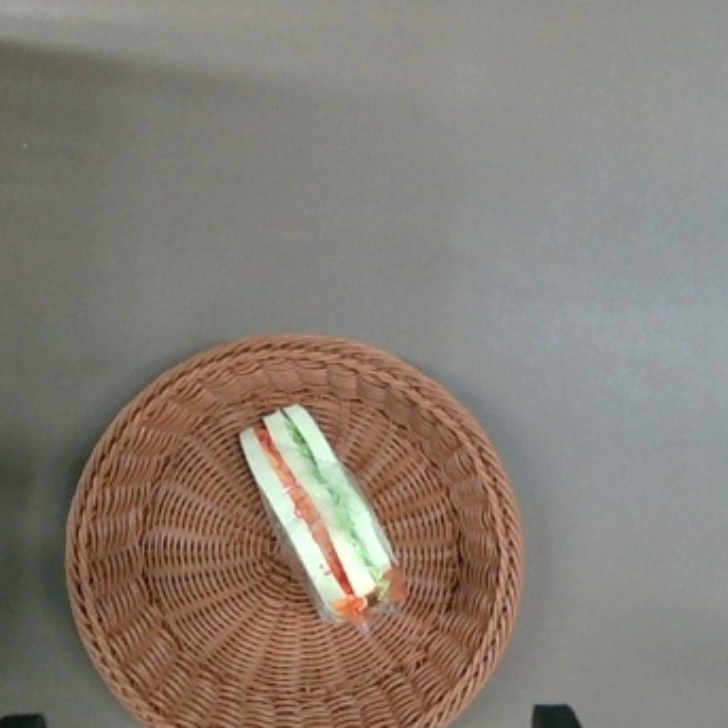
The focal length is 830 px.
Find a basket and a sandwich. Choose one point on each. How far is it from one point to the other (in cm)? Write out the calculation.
Basket: pixel (202, 633), depth ≈ 57.5 cm
Sandwich: pixel (325, 523), depth ≈ 47.4 cm
Difference across the image ≈ 13.0 cm
Depth difference = 57.5 - 47.4 = 10.1 cm
Straight-line distance = √(difference across the image² + depth difference²) = √(13.0² + 10.1²) = 16.5 cm
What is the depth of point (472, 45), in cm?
55.1
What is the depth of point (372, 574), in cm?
45.6
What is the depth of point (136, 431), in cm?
52.0
